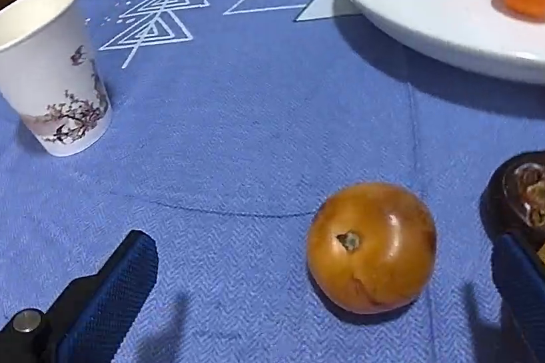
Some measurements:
**Sorting by position in the frame with the highest in the image listed first, which of the orange-brown round fruit located at (372, 236) or the paper cup comes first?
[1] the orange-brown round fruit [2] the paper cup**
2

**If the paper cup slid into the orange-brown round fruit located at (372, 236), which way would the orange-brown round fruit located at (372, 236) get knocked from the camera's view, left or right?
[1] right [2] left**
1

**If a cloth is pulled across the picture starting from the right edge, which gets covered first: the orange-brown round fruit located at (372, 236) or the paper cup?
[1] the orange-brown round fruit [2] the paper cup**
1

**Reading the image from its top edge downward, does the paper cup come after the orange-brown round fruit located at (372, 236)?
[1] no [2] yes**
1

